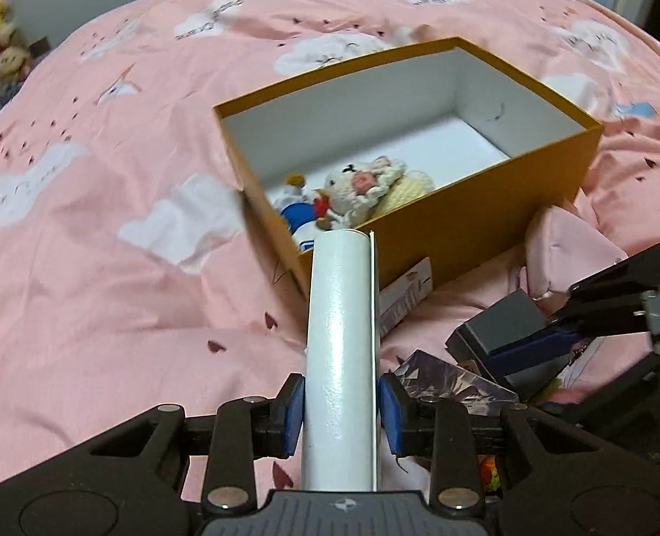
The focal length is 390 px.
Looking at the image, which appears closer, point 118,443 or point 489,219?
point 118,443

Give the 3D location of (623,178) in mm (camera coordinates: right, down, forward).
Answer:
(325, -105, 339)

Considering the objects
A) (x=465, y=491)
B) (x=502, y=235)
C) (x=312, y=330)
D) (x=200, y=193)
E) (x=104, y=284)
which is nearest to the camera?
(x=465, y=491)

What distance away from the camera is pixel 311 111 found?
0.39 meters

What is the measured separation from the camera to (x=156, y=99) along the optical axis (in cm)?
51.4

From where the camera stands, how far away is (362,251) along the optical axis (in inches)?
7.02

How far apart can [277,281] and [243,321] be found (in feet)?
0.15

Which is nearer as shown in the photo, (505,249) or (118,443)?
(118,443)

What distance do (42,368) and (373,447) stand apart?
0.20 metres

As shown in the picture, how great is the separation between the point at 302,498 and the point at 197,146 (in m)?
0.44

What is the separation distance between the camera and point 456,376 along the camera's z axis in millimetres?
231

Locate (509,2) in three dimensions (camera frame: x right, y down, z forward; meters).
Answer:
(0.438, -0.677, 0.742)

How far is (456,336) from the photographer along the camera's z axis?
0.870 feet

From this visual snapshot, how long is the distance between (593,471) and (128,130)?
593 millimetres

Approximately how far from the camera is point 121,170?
1.431 feet

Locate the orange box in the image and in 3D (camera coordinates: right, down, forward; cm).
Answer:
(490, 211), at (12.1, -4.4, 27.7)

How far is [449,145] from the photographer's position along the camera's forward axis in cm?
43.2

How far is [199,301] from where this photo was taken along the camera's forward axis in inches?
12.47
